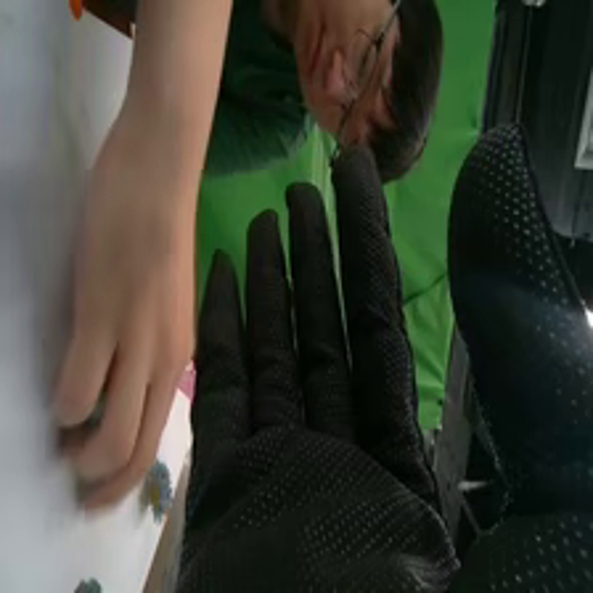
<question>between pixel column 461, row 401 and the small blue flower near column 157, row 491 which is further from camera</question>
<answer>Pixel column 461, row 401</answer>
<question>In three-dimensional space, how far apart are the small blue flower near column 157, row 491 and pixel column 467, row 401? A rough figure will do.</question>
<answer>2.7 metres</answer>
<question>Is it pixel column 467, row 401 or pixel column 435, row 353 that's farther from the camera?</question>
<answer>Pixel column 467, row 401</answer>
